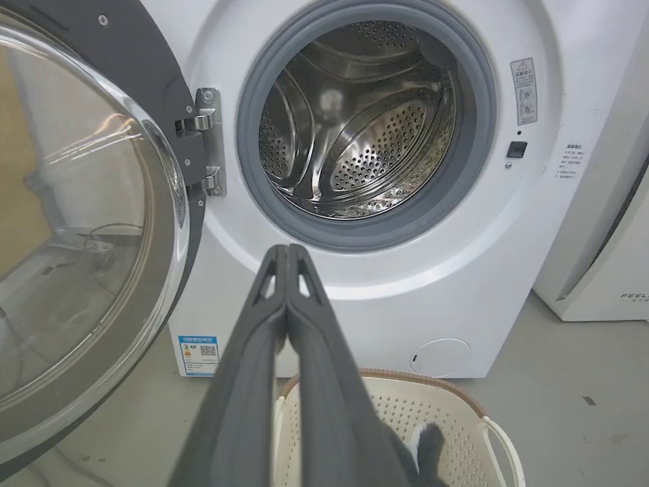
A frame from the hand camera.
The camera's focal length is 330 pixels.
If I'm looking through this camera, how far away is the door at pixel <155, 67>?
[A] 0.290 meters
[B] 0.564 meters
A
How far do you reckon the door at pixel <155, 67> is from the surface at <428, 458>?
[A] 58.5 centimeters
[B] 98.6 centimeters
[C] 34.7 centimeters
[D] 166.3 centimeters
A
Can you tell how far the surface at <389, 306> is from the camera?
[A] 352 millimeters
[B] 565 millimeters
B
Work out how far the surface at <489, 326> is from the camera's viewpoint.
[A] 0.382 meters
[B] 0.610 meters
B
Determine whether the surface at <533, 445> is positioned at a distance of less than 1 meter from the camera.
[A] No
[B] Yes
B
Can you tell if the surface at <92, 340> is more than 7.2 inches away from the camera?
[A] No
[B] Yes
B
